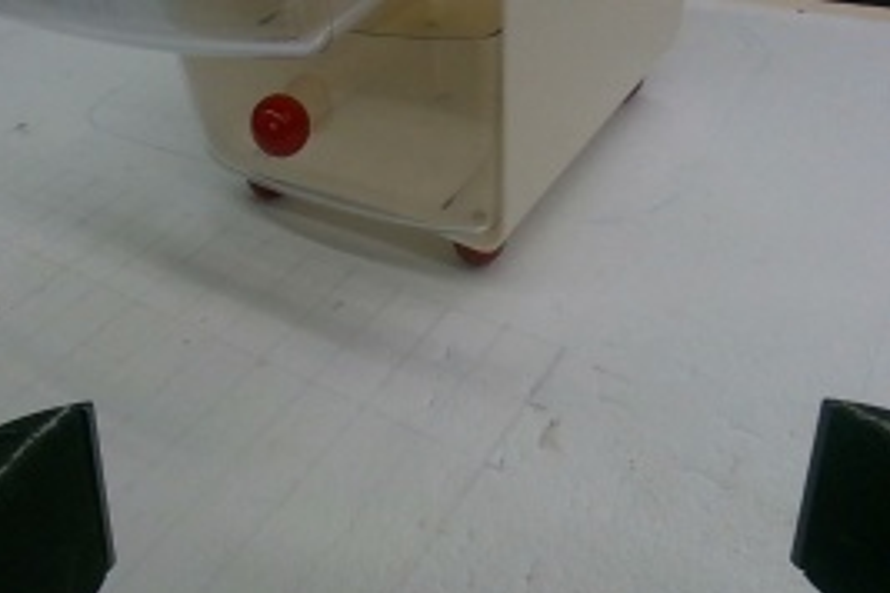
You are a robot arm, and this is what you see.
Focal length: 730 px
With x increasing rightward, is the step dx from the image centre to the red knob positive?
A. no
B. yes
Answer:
A
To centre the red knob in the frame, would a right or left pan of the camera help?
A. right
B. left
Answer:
B
